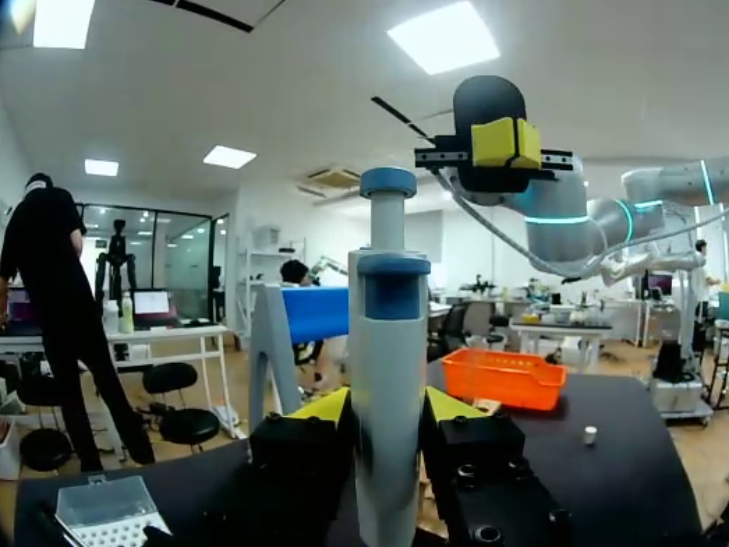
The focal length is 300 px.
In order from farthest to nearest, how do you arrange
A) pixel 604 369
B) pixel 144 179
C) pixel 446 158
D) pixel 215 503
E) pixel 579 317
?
pixel 144 179 > pixel 604 369 > pixel 579 317 > pixel 215 503 > pixel 446 158

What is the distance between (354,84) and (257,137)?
56.53 inches

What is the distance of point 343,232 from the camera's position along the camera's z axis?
6.236m

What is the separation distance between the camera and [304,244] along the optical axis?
213.17 inches

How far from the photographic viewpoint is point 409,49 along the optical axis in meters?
1.570

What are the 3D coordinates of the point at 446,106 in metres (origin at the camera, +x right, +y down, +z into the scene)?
(0.739, -1.560, 2.369)

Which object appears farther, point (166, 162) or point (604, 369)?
point (166, 162)

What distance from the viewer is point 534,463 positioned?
32.5 cm

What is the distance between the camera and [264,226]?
188.49 inches

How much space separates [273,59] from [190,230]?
14.620 ft

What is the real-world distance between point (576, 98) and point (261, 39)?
2.593m

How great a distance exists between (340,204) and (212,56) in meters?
4.071

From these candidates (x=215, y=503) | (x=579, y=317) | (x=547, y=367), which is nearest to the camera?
(x=215, y=503)

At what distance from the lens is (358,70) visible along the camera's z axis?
6.305ft

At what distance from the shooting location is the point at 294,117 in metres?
2.628

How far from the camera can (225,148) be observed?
309.1 cm

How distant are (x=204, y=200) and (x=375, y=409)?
6206 mm

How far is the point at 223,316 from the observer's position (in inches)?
206.67

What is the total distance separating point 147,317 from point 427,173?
3936mm

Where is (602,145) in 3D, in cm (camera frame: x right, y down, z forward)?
(274.9, -153.4, 238.4)

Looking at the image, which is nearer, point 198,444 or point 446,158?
point 446,158

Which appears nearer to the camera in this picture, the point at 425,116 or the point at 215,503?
the point at 215,503

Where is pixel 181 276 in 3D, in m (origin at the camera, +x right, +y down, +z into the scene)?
(-3.561, 0.049, 4.979)
